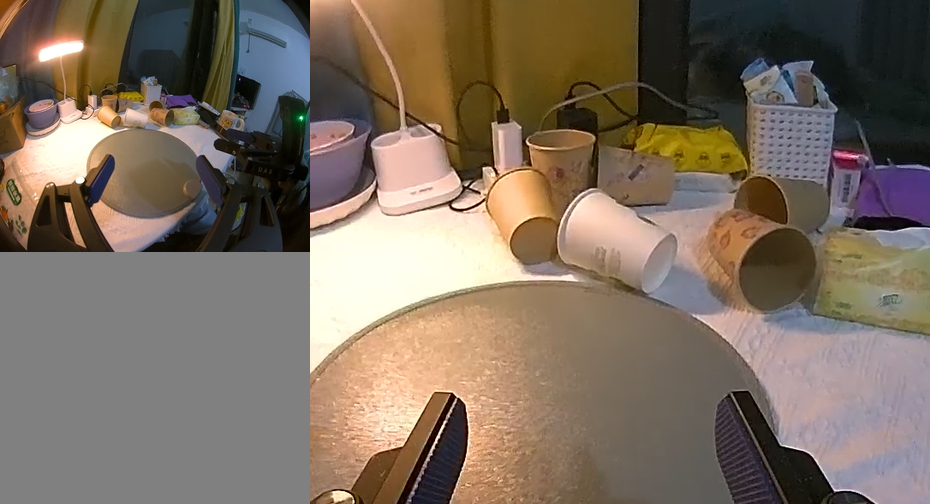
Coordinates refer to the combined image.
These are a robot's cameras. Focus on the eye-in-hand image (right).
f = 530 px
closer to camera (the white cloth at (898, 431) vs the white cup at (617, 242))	the white cloth
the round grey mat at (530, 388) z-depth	334 millimetres
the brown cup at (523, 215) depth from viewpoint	464 millimetres
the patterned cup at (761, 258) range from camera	420 millimetres
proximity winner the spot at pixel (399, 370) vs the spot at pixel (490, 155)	the spot at pixel (399, 370)
